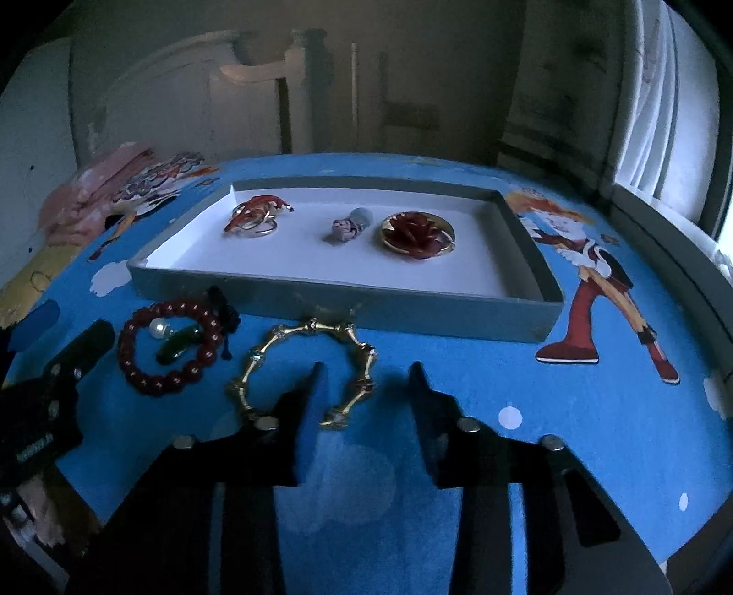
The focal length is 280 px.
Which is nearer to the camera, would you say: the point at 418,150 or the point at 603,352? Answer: The point at 603,352, by the look of it.
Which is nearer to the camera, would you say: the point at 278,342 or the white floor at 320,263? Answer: The point at 278,342, by the look of it.
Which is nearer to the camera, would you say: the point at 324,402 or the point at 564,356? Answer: The point at 324,402, by the look of it.
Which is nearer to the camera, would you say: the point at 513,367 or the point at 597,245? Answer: The point at 513,367, by the look of it.
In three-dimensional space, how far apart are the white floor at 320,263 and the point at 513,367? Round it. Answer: roughly 14cm
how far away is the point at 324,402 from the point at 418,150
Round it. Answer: That's roughly 95cm.
